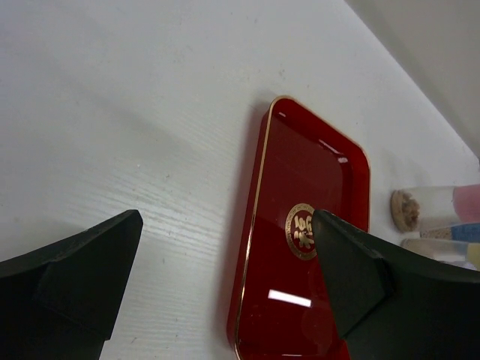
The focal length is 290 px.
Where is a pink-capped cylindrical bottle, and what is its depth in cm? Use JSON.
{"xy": [427, 208], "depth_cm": 38.4}
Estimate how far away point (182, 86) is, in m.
0.240
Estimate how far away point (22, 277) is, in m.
0.071
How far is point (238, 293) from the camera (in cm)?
22.0
